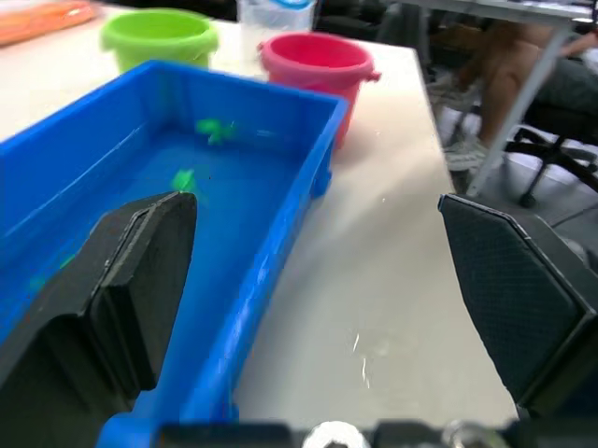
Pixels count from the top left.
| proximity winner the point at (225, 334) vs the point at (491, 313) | The point at (491, 313). |
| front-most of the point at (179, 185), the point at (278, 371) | The point at (278, 371). |
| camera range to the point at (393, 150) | 41.8 centimeters. |
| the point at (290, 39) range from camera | 39.3 centimeters. |
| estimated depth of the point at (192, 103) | 34.7 centimeters. |
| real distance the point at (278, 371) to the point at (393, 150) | 29.1 centimeters. |
